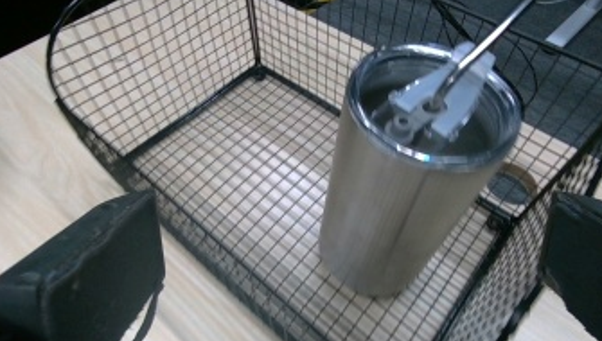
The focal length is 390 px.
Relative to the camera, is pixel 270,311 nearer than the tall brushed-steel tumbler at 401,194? No
